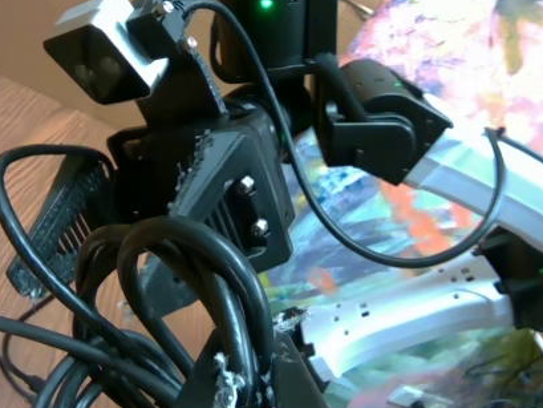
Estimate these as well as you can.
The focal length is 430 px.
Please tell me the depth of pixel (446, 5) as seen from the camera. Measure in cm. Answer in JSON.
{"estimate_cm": 82.1}
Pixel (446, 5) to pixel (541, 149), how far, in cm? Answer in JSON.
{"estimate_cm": 43.1}
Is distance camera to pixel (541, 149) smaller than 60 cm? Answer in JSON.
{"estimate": false}
